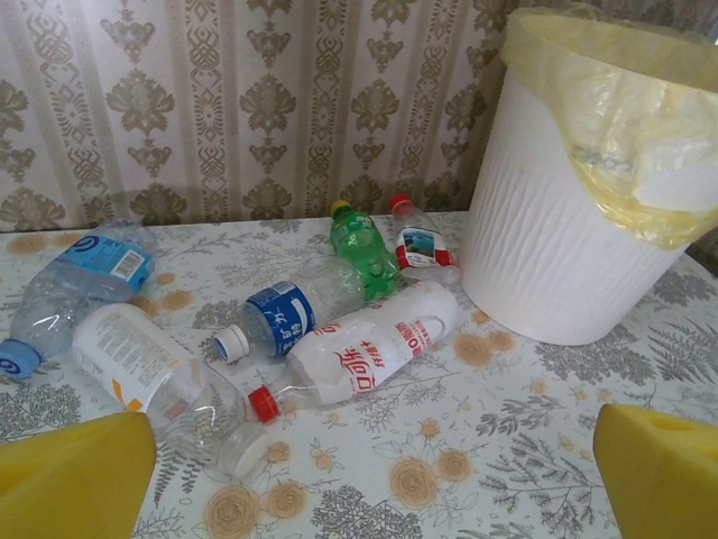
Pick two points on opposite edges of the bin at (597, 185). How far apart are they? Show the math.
Physical size: about 37.7 cm
Edges: (565, 344), (633, 27)
Size in the image = sqrt((633 - 565)^2 + (344 - 27)^2) = 324 px
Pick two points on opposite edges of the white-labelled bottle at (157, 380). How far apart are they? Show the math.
Physical size: about 18.6 cm
Edges: (84, 321), (257, 462)
Size in the image = sqrt((257 - 84)^2 + (462 - 321)^2) = 223 px
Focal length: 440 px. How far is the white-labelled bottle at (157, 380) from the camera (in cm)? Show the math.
Depth = focal length * physical size / size in the image = 440 * 18.6 / 223 = 36.7 cm
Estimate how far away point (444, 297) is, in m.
0.472
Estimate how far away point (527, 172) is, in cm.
41.7
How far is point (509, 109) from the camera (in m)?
0.428
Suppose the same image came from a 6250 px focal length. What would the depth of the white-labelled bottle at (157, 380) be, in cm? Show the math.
Depth = focal length * physical size / size in the image = 6250 * 18.6 / 223 = 521.3 cm
